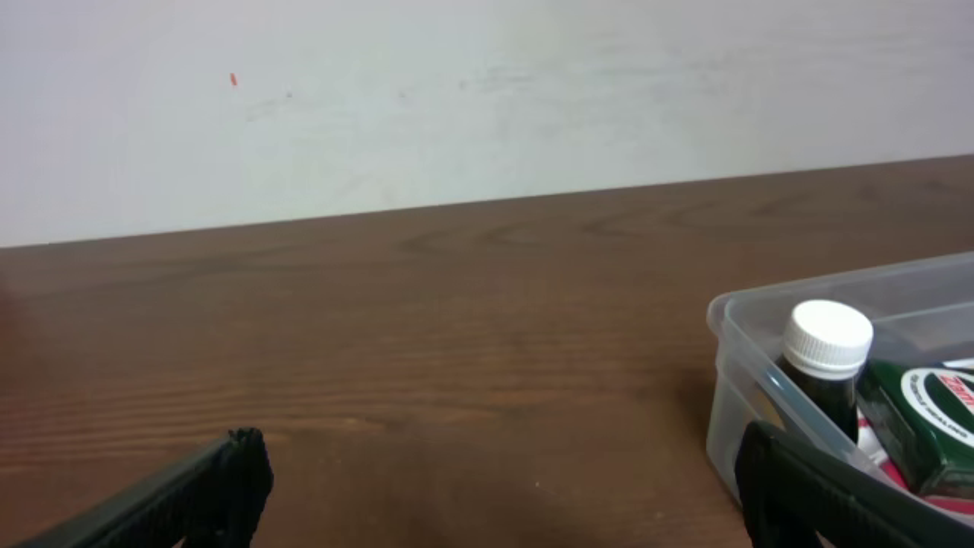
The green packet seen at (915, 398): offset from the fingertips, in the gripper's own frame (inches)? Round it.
Right: 8 in / down: 3 in / forward: 5 in.

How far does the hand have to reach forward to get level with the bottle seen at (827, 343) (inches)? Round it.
Roughly 4 in.

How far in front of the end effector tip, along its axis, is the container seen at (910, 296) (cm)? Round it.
Roughly 17 cm.

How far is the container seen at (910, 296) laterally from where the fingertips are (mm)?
Right: 234 mm.

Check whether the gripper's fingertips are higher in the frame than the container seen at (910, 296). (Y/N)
N.

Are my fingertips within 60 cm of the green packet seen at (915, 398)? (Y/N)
Y.

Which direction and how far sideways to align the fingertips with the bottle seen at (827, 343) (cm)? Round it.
Right: 14 cm.

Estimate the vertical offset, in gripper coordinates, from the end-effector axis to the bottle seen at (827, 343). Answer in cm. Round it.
Down: 4 cm.

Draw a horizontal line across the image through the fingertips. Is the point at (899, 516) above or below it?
Below.

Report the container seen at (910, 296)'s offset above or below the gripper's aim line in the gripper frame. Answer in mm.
Down: 59 mm.

